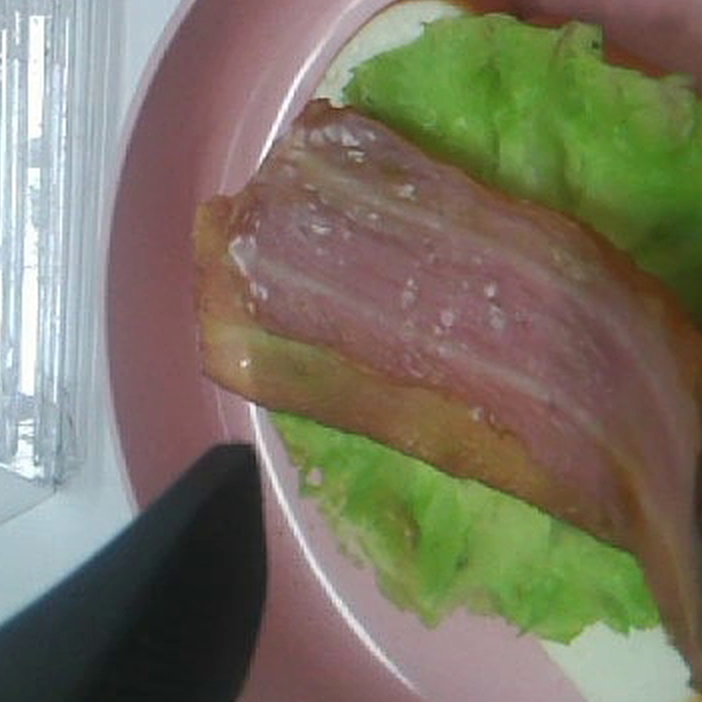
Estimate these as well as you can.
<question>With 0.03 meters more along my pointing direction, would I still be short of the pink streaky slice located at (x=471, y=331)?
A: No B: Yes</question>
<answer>B</answer>
